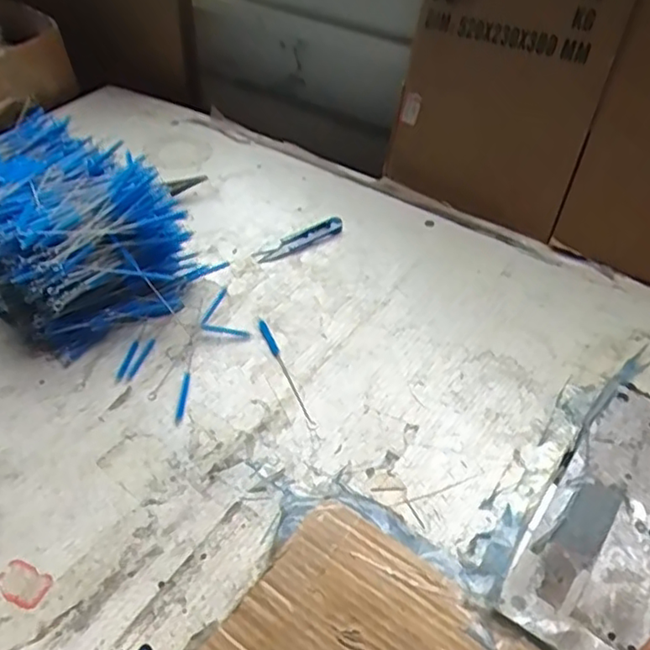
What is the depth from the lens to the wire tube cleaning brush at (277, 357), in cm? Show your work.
Opposite edges: (258, 318), (312, 426)
Real span across the view ≈ 10.3 cm
Span in the image = √((312 − 258)² + (426 − 318)²) = 121 px
Focal length ≈ 630 px
Distance from the camera = focal length × real span ÷ span in the image = 630 × 10.3 ÷ 121 = 53.6 cm
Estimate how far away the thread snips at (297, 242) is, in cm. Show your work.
Opposite edges: (256, 259), (342, 221)
Real span across the view ≈ 9.9 cm
Span in the image = √((342 − 256)² + (259 − 221)²) = 94 px
Distance from the camera = focal length × real span ÷ span in the image = 630 × 9.9 ÷ 94 = 66.4 cm
